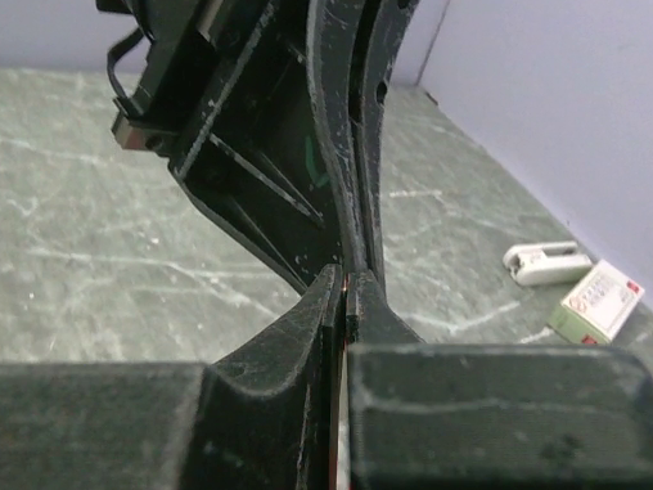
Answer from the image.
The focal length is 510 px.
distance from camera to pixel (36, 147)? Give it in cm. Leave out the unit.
50.8
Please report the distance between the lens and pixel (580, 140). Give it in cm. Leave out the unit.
63.1
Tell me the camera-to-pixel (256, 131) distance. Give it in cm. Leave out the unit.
17.4
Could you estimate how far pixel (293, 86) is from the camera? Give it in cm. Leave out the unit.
16.4
